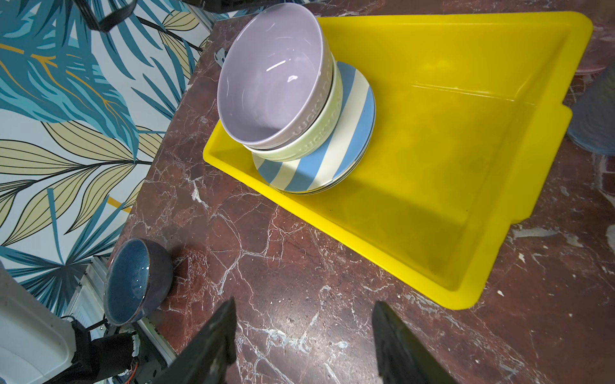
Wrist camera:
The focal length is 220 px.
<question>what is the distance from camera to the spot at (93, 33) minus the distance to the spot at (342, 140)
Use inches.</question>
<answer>7.9</answer>
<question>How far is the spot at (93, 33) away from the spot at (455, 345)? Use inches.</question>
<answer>33.4</answer>
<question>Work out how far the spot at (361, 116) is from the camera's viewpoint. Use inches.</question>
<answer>11.4</answer>
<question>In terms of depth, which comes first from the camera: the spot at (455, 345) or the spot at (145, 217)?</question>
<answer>spot at (455, 345)</answer>
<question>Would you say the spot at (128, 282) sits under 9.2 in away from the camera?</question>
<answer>Nope.</answer>
